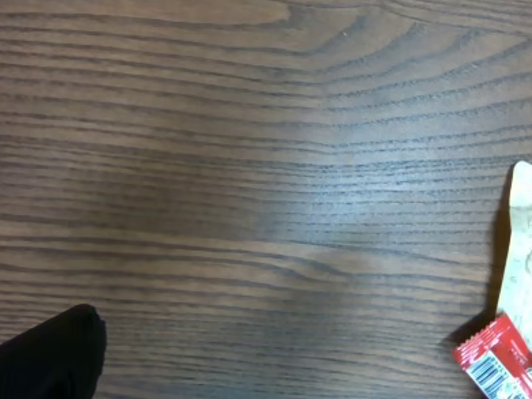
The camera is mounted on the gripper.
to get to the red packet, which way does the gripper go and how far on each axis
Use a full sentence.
In the end effector's own frame, reaching the red packet takes a move of 3.2 inches right, 4.0 inches down and 3.2 inches forward.

